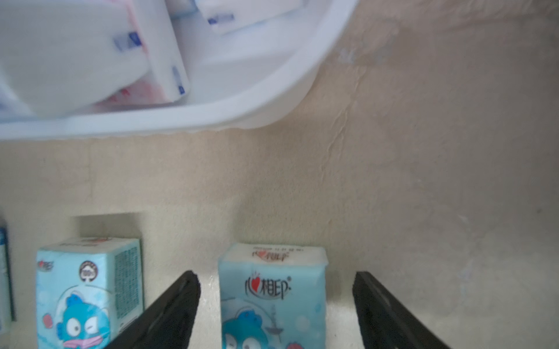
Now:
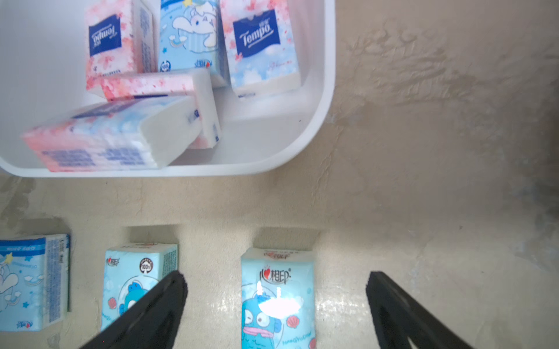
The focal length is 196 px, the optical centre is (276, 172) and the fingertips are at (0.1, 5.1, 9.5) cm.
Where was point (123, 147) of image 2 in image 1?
out of view
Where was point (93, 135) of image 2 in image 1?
out of view
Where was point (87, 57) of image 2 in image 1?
out of view
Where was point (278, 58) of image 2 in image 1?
out of view
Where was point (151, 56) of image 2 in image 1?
out of view
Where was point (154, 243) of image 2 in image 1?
[107, 238]
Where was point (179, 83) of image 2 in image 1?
out of view
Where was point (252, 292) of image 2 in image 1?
[235, 310]
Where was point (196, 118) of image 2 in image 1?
[136, 46]
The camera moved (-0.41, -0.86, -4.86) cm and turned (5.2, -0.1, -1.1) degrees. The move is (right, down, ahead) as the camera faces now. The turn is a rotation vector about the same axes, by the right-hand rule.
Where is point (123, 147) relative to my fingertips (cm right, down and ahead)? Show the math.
Same point in image 1: out of view, so can't triangulate
Depth by eye ≈ 10.0 cm
Right of the camera = (x - centre x) × depth / focal length = (123 - 276) × 10.0 / 196 = -7.8 cm
Down from the camera = (y - centre y) × depth / focal length = (147 - 172) × 10.0 / 196 = -1.3 cm
Offset = (right, down, depth) - fingertips = (-7.8, -1.3, 10.0) - (0.1, 5.1, 9.5) = (-7.9, -6.4, 0.5) cm
Is that point where the fingertips would close? no
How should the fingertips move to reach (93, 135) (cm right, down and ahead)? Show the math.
Same point in image 1: out of view, so can't triangulate
Depth by eye ≈ 9.9 cm
Right of the camera = (x - centre x) × depth / focal length = (93 - 276) × 9.9 / 196 = -9.2 cm
Down from the camera = (y - centre y) × depth / focal length = (135 - 172) × 9.9 / 196 = -1.9 cm
Offset = (right, down, depth) - fingertips = (-9.2, -1.9, 9.9) - (0.1, 5.1, 9.5) = (-9.3, -7.0, 0.4) cm
Is that point where the fingertips would close? no
